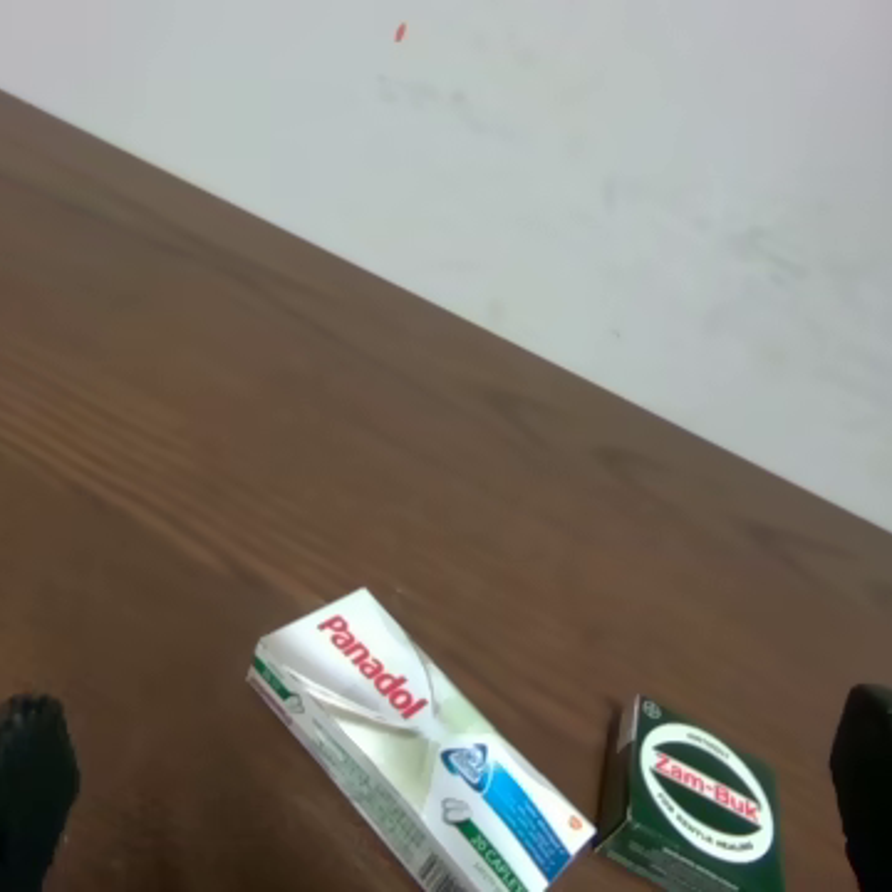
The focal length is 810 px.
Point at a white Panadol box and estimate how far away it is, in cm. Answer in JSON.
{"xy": [486, 831], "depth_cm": 24.5}
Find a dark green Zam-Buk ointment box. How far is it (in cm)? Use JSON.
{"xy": [690, 831], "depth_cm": 28.1}
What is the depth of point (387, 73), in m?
0.562
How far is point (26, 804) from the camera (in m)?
0.085
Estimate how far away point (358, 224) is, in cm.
61.8
